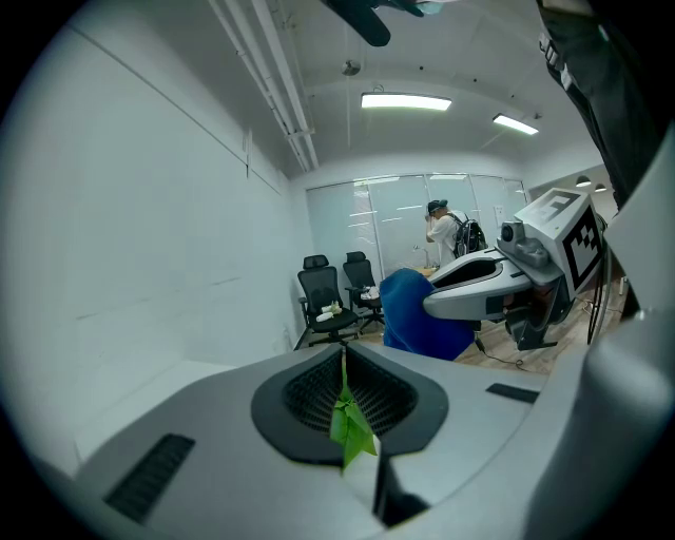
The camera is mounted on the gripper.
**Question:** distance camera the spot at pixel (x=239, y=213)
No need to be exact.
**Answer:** approx. 112 centimeters

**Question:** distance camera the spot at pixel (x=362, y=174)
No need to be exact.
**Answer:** approx. 237 centimeters

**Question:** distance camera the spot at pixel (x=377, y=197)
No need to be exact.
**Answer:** approx. 240 centimeters

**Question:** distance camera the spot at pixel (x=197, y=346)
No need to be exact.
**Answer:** approx. 59 centimeters

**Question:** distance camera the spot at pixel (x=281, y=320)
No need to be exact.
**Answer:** approx. 159 centimeters

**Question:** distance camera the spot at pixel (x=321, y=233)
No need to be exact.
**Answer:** approx. 249 centimeters

